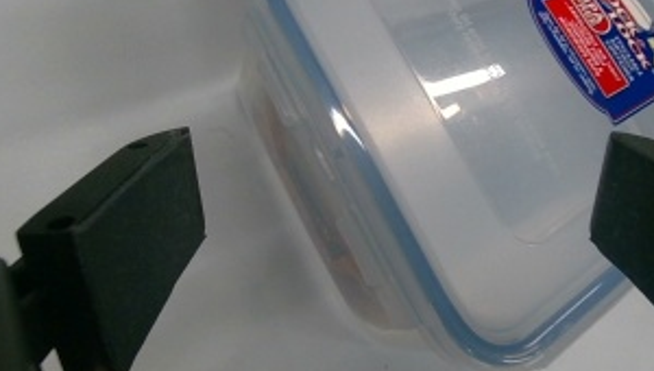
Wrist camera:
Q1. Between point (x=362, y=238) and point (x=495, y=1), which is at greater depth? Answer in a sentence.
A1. Depth comparison of point (x=362, y=238) and point (x=495, y=1): the farther is point (x=495, y=1).

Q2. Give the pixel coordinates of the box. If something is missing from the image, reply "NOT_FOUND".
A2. (x=515, y=123)

